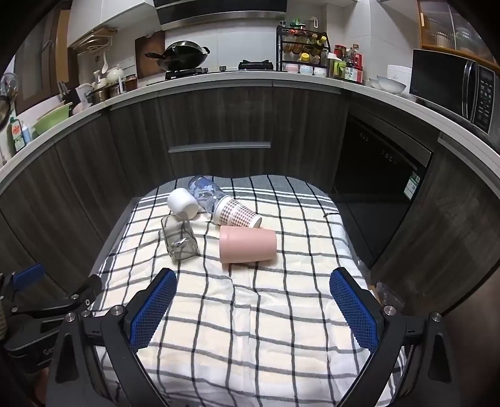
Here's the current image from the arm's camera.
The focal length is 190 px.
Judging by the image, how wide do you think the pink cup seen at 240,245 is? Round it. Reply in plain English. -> I'd estimate 6 cm.
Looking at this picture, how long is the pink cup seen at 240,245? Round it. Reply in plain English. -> Maybe 10 cm.
